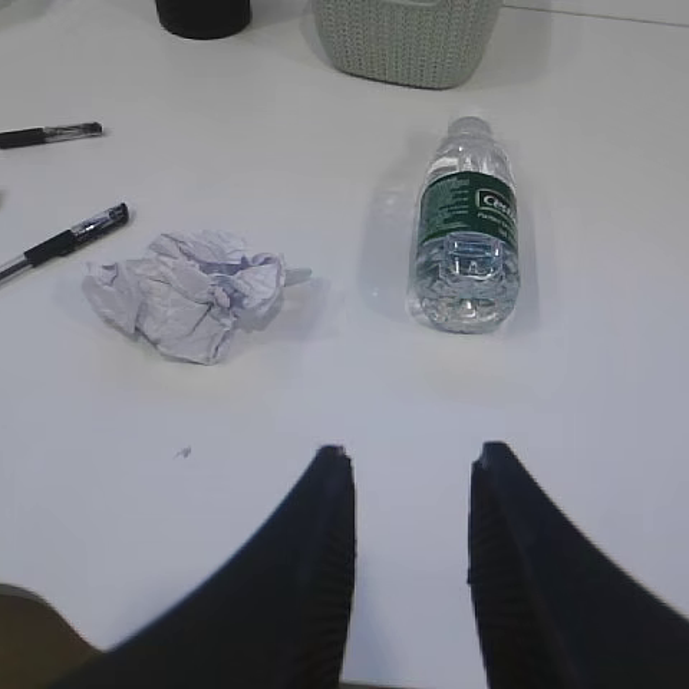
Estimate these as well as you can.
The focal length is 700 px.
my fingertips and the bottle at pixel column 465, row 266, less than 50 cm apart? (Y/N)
Y

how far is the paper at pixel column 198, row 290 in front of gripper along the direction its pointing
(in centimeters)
Roughly 24.2 cm ahead of the tips.

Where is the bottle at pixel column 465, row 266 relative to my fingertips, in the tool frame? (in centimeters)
It's 3.5 cm to the right, 6.1 cm down and 26.4 cm forward in the gripper's frame.

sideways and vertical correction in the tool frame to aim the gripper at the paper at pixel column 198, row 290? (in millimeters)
To center the paper at pixel column 198, row 290 on the tool axis, the gripper moves 105 mm to the left and 66 mm down.

